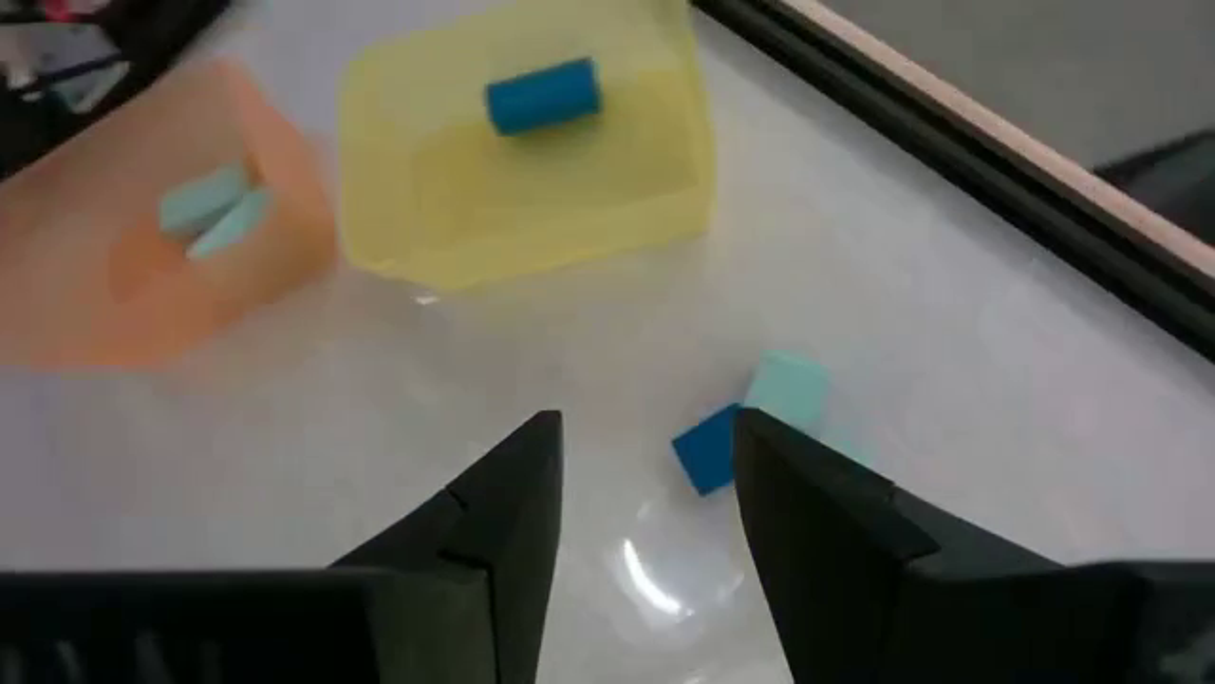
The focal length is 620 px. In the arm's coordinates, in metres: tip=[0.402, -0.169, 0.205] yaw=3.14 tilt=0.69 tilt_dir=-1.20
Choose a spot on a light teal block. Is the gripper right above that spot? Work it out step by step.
Light teal block: at (786, 392)
Where the gripper would land: (749, 488)
Offset right in the image ≈ 0.021 m
Offset up in the image ≈ 0.040 m
Image right, in the arm's axes = (cos(yaw), sin(yaw)) = (cos(3.14), sin(3.14)) = (-1.000, 0.002)
Image up, in the arm's axes = (-sin(yaw), cos(yaw)) = (-0.002, -1.000)
Move = offset right × image right + offset up × image up = 0.021 × (-1.000, 0.002) + 0.040 × (-0.002, -1.000) = (-0.021, -0.040) m
Goal = tip + move = (0.402, -0.169) + (-0.021, -0.040) = (0.381, -0.209) m
Length of the move = √((-0.021)² + (-0.040)²) = 0.045 m
Lined up (within 0.02 m)? 0.045 ≥ 0.02, so no
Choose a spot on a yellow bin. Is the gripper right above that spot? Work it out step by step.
Yellow bin: at (475, 206)
Where the gripper would land: (749, 488)
Offset right in the image ≈ -0.148 m
Offset up in the image ≈ 0.165 m
Image right, in the arm's axes = (cos(yaw), sin(yaw)) = (cos(3.14), sin(3.14)) = (-1.000, 0.002)
Image up, in the arm's axes = (-sin(yaw), cos(yaw)) = (-0.002, -1.000)
Move = offset right × image right + offset up × image up = -0.148 × (-1.000, 0.002) + 0.165 × (-0.002, -1.000) = (0.148, -0.165) m
Goal = tip + move = (0.402, -0.169) + (0.148, -0.165) = (0.550, -0.334) m
Length of the move = √(0.148² + (-0.165)²) = 0.222 m
Lined up (within 0.02 m)? 0.222 ≥ 0.02, so no
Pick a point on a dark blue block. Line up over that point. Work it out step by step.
Dark blue block: at (551, 95)
Where the gripper would land: (749, 488)
Offset right in the image ≈ -0.090 m
Offset up in the image ≈ 0.211 m
Image right, in the arm's axes = (cos(yaw), sin(yaw)) = (cos(3.14), sin(3.14)) = (-1.000, 0.002)
Image up, in the arm's axes = (-sin(yaw), cos(yaw)) = (-0.002, -1.000)
Move = offset right × image right + offset up × image up = -0.090 × (-1.000, 0.002) + 0.211 × (-0.002, -1.000) = (0.090, -0.211) m
Goal = tip + move = (0.402, -0.169) + (0.090, -0.211) = (0.492, -0.380) m
Length of the move = √(0.090² + (-0.211)²) = 0.229 m
Lined up before the move (within 0.02 m)? 0.229 ≥ 0.02, so no
